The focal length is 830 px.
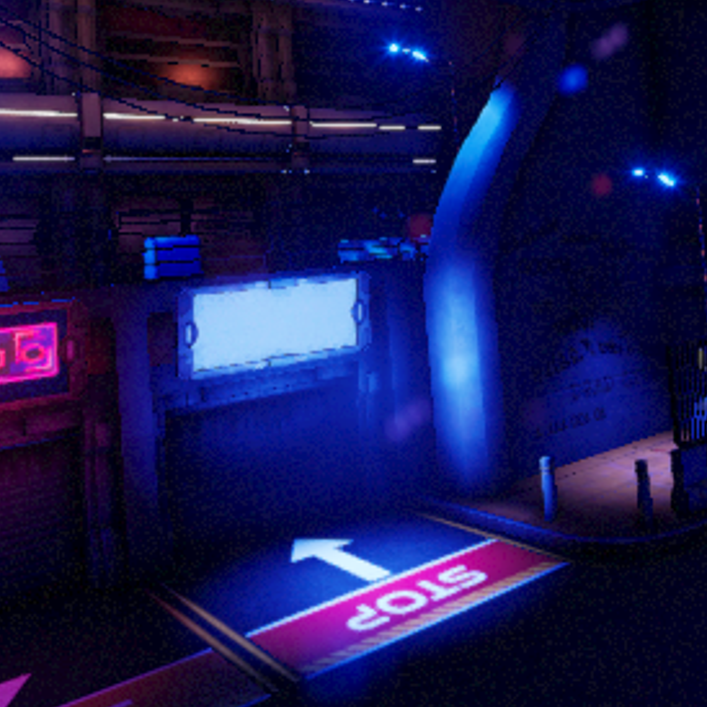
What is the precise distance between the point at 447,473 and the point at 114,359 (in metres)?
6.53

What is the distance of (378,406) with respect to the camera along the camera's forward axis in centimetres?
1792

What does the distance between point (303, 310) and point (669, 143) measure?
32.6ft

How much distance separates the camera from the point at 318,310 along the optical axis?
16.4m

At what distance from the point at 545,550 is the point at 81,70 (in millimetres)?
14871

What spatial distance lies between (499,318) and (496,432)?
7.36 feet

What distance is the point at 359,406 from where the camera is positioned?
702 inches

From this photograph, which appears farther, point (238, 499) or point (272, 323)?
point (238, 499)

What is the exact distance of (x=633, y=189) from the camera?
18.7 metres

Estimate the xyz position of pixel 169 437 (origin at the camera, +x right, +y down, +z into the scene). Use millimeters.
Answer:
(-3103, 1329, 16312)

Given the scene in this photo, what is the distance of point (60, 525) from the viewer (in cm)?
1557

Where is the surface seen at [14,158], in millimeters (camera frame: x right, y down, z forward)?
(-7119, -4381, 19235)

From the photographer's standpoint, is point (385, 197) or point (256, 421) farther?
point (385, 197)

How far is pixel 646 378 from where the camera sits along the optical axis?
19070 mm

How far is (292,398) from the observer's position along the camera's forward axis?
17.4 meters

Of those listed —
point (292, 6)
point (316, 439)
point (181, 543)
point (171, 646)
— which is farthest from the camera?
point (292, 6)

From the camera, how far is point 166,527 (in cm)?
1591

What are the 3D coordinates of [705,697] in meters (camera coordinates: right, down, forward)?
(3.74, 3.57, 8.86)

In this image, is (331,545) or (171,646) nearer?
(171,646)

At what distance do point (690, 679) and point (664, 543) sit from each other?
385cm

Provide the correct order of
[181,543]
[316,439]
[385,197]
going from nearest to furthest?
[181,543] < [316,439] < [385,197]

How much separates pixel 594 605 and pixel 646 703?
2.50 metres

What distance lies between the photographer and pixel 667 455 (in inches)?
684
